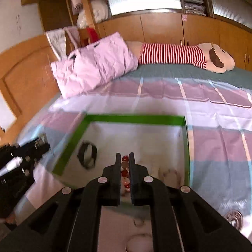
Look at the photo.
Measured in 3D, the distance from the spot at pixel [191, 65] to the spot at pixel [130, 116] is 78.7 cm.
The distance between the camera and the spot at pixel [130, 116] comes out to 30.9 cm.
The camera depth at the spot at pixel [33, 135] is 44.0 cm.
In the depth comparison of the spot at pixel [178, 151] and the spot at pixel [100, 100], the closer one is the spot at pixel [178, 151].
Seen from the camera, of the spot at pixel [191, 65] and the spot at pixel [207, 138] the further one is the spot at pixel [191, 65].
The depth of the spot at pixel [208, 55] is 61.1 cm.
